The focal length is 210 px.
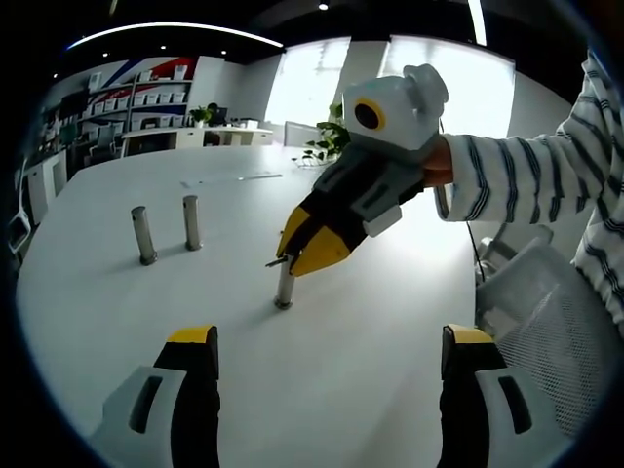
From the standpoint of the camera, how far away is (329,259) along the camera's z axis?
0.496 ft

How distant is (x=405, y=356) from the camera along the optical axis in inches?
6.55

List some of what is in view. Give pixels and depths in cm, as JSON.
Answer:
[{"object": "pin", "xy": [285, 289], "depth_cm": 17.9}]

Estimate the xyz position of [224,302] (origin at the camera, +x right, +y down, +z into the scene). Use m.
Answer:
(-0.097, 0.061, 0.173)

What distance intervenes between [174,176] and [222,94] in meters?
5.410

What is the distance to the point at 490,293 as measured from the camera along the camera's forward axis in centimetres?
26.9

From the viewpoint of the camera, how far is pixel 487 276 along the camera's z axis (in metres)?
0.963

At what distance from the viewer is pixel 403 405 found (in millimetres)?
120

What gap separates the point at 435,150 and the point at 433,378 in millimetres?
217

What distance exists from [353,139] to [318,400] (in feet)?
0.727

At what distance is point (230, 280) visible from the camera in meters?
0.200

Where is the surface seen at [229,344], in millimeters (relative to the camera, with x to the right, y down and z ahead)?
(-79, 86, 139)

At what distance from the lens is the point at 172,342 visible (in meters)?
0.066

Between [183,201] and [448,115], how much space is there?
2.670 meters

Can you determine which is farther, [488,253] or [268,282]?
[488,253]

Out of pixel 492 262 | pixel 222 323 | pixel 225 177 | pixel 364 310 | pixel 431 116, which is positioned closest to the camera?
pixel 431 116

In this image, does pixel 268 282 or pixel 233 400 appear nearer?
pixel 233 400

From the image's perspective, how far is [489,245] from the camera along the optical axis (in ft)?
3.519
